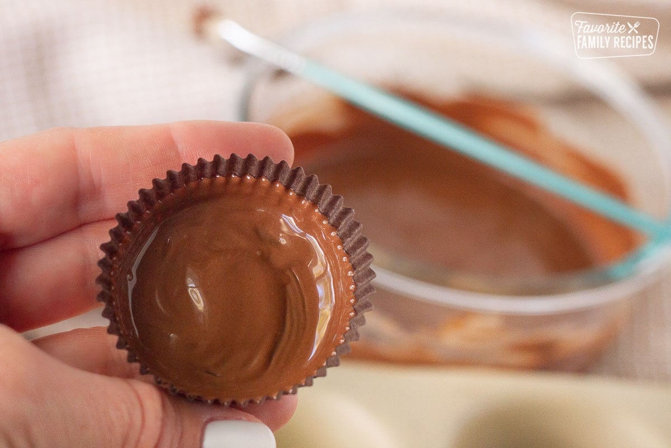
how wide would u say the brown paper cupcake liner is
Around 1.7 inches.

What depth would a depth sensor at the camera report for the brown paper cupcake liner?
Around 5.9 inches.

